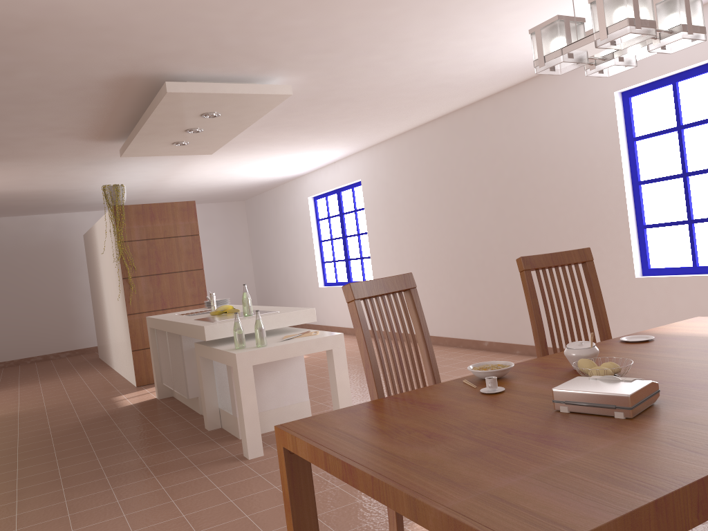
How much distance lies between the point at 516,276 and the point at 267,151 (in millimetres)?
3295

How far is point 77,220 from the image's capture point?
10.8 meters

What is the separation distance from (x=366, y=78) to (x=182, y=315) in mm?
2591

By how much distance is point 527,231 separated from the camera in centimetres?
565

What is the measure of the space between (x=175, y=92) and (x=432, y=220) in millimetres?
3570

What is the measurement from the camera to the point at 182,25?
3326mm

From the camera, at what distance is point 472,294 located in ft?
21.1

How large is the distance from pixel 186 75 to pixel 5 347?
8.11m

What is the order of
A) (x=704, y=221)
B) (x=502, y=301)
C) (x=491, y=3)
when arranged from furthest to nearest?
1. (x=502, y=301)
2. (x=704, y=221)
3. (x=491, y=3)

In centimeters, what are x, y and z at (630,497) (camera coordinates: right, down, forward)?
(41, 34, 91)

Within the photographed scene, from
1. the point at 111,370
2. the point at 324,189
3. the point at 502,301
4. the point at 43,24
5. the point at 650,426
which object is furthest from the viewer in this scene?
the point at 324,189

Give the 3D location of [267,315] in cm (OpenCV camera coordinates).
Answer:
(-60, 35, 431)

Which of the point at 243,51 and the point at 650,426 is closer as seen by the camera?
the point at 650,426

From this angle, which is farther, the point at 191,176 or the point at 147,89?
the point at 191,176

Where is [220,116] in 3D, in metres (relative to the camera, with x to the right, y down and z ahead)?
(-1.05, -1.17, 4.83)

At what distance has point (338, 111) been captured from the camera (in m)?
5.74

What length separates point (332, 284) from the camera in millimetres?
9498

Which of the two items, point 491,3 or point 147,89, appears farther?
point 147,89

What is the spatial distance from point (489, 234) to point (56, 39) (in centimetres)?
417

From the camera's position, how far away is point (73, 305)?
423 inches

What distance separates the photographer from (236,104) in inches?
179

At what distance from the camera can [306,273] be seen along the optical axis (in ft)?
33.1

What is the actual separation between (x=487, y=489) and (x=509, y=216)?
506 centimetres
